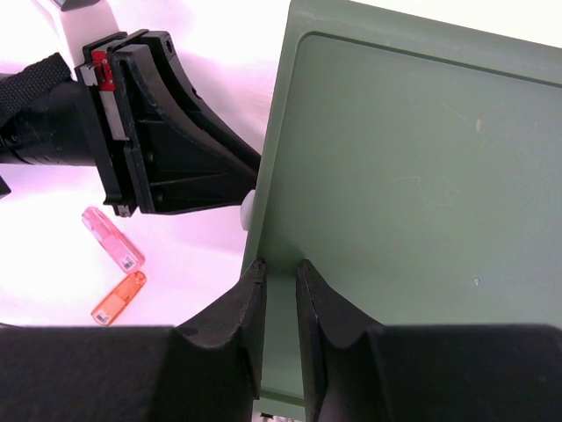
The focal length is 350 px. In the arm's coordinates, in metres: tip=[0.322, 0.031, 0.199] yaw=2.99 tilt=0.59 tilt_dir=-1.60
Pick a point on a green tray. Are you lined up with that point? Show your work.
Green tray: pixel (410, 173)
Going straight down, the gripper lands at: (281, 265)
Error right in the picture ≈ 0.052 m
Error up in the picture ≈ 0.040 m
Picture right, in the arm's axes = (cos(yaw), sin(yaw)) = (cos(2.99), sin(2.99)) = (-0.989, 0.151)
Picture up, in the arm's axes = (-sin(yaw), cos(yaw)) = (-0.151, -0.989)
Move = error right × picture right + error up × picture up = 0.052 × (-0.989, 0.151) + 0.040 × (-0.151, -0.989) = (-0.057, -0.032) m
Target = tip + move = (0.322, 0.031) + (-0.057, -0.032) = (0.265, -0.001) m
Distance to move = √((-0.057)² + (-0.032)²) = 0.065 m
Lined up (within 0.02 m)? 0.065 ≥ 0.02, so no
